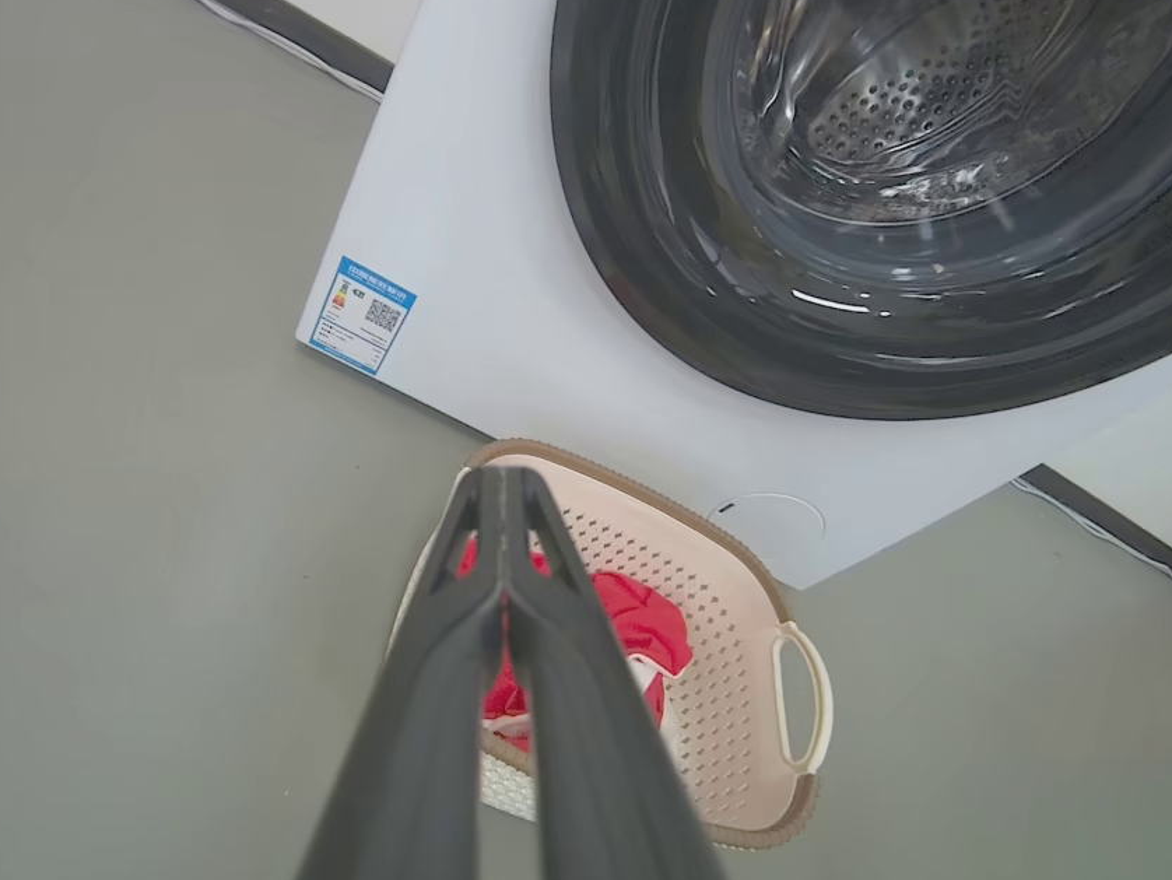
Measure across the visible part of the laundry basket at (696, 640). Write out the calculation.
Actual span ≈ 29.8 cm
Edge pixels: (576, 457), (810, 813)
Span in pixels = √((810 − 576)² + (813 − 457)²) = 426 px
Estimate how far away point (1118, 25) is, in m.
0.40
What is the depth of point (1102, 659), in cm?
110.4
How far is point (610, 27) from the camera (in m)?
0.41
